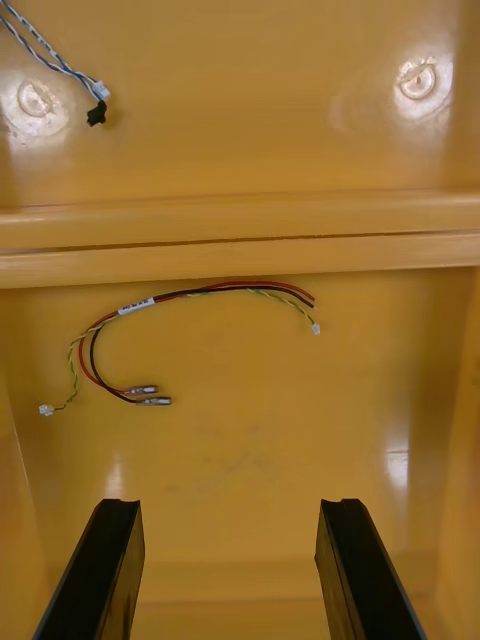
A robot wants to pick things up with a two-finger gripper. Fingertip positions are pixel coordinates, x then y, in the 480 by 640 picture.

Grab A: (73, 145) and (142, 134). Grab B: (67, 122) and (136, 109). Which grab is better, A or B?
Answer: B

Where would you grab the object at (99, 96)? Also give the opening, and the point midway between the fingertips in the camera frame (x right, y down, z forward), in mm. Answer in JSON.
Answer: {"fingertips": [[75, 122], [128, 107]], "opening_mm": 30, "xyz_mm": [-70, -111, 212]}

